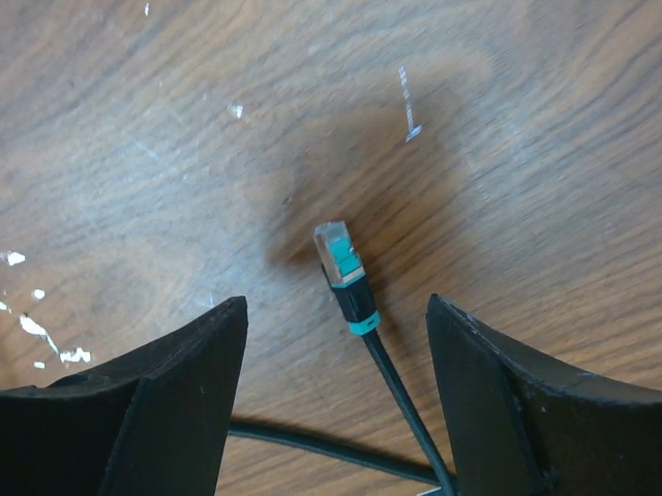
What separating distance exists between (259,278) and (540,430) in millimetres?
126

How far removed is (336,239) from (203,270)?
0.06 m

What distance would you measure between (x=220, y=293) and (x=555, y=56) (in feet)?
0.50

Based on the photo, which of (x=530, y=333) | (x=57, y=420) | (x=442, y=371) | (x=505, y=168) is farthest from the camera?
(x=530, y=333)

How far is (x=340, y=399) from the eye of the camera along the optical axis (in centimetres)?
19.1

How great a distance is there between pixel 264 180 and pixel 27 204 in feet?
0.34

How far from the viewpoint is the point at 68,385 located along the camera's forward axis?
0.07 metres

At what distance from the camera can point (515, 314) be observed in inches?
6.56

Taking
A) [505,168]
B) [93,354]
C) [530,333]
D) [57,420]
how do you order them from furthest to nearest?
[93,354] → [530,333] → [505,168] → [57,420]

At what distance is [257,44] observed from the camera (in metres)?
0.14

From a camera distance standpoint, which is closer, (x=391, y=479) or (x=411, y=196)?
(x=411, y=196)

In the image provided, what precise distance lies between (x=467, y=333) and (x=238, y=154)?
102 mm

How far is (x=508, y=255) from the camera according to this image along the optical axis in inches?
6.19

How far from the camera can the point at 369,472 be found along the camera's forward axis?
20.8cm

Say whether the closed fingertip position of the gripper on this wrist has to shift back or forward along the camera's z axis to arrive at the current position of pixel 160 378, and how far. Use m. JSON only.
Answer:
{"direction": "back", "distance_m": 0.073}

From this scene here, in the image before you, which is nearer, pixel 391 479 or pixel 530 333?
pixel 530 333

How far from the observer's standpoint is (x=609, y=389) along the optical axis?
0.240ft

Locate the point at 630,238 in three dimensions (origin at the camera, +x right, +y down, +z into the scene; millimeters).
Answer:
(109, -6, 151)

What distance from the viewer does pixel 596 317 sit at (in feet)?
0.54

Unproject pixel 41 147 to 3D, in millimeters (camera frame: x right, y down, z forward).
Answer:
(-116, -42, 157)

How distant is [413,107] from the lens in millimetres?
140

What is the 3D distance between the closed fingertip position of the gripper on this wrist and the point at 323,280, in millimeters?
21

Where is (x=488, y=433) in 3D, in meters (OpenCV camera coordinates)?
(0.032, 0.038, 0.086)

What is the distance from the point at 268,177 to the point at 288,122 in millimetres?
22

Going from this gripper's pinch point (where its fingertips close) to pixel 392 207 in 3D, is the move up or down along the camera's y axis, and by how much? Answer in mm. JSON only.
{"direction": "up", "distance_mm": 36}

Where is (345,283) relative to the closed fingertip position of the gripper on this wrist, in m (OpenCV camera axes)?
(0.004, -0.007, 0.002)

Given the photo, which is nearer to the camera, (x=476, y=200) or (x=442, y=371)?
(x=442, y=371)
